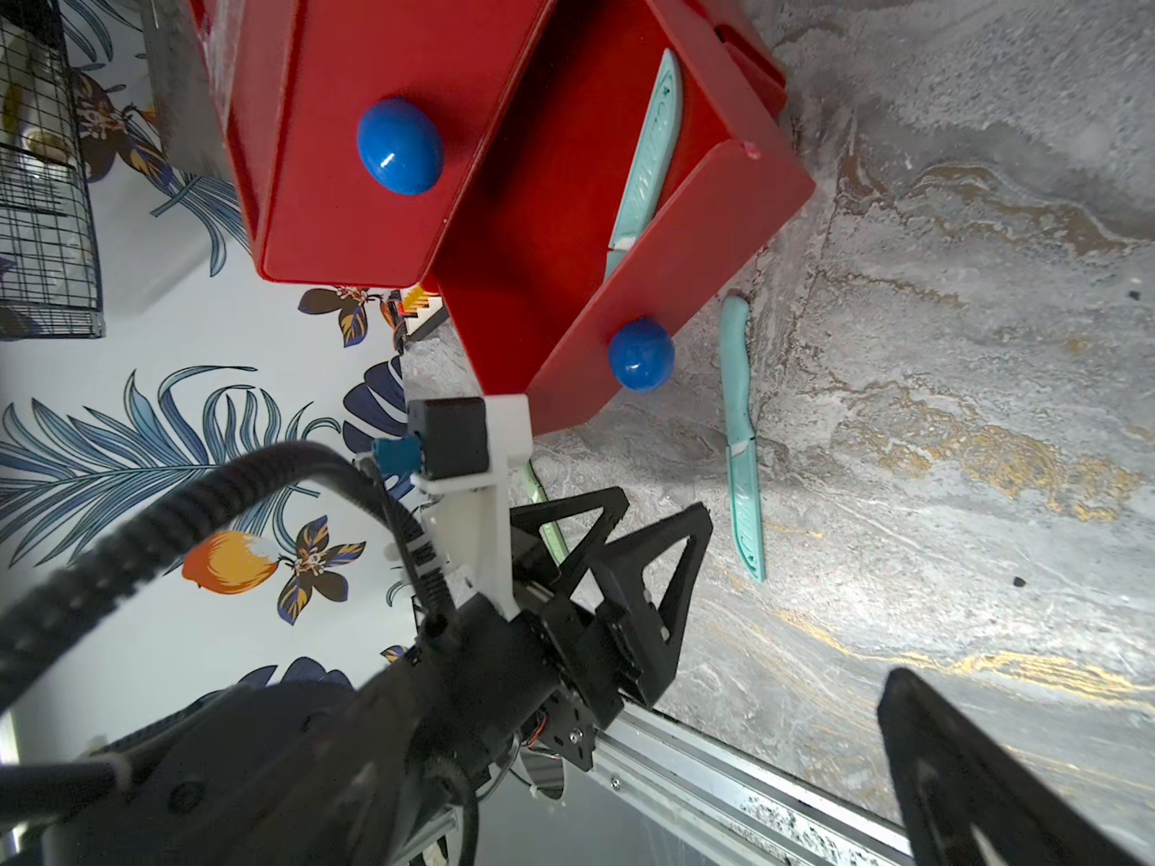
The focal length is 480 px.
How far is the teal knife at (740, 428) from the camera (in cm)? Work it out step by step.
Real size ~ 16.4 cm
Edge pixels: (732, 296), (749, 570)
Size in pixels = sqrt((749 - 732)**2 + (570 - 296)**2) = 275 px
Distance = focal length * real size / size in pixels = 480 * 16.4 / 275 = 28.6 cm
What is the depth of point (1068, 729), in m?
0.21
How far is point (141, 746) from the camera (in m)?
0.12
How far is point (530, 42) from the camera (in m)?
0.18
